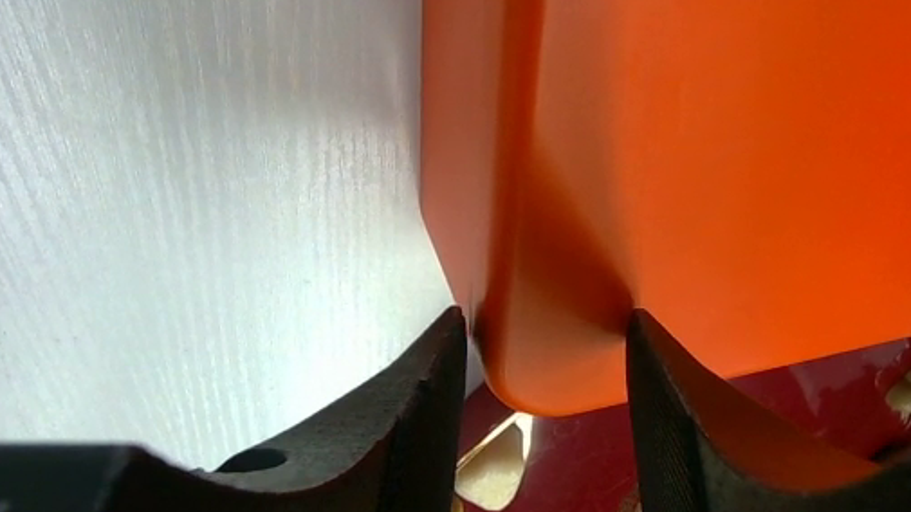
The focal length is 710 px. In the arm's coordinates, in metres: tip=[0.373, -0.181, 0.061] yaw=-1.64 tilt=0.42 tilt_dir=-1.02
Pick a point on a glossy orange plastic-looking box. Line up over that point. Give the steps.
Glossy orange plastic-looking box: pixel (780, 73)
Where the gripper would land: (543, 326)
Error right in the picture ~ 0.039 m
Error up in the picture ~ 0.056 m
Picture right, in the arm's axes = (cos(yaw), sin(yaw)) = (cos(-1.64), sin(-1.64)) = (-0.069, -0.998)
Picture up, in the arm's axes = (-sin(yaw), cos(yaw)) = (0.998, -0.069)
Move = error right * picture right + error up * picture up = 0.039 * (-0.069, -0.998) + 0.056 * (0.998, -0.069) = (0.053, -0.043) m
Goal = tip + move = (0.373, -0.181) + (0.053, -0.043) = (0.426, -0.224) m
Length of the move = sqrt(0.053**2 + (-0.043)**2) = 0.068 m
Lined up to begin with (within 0.02 m)? 0.068 >= 0.02, so no
